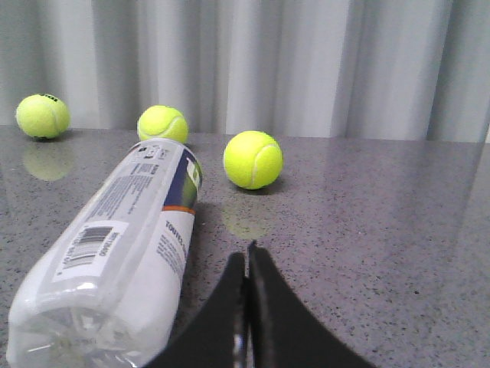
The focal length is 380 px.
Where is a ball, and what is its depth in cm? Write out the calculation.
Pixel: (253, 156)
Edge pixels: (223, 160), (282, 160)
Apparent size = 282 − 223 = 59 px
Physical size ≈ 6.6 cm
Distance from the camera = focal length × physical size / apparent size = 380 × 6.6 / 59 = 42.5 cm
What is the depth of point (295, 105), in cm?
66.4
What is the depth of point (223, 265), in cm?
29.3
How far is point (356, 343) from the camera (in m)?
0.230
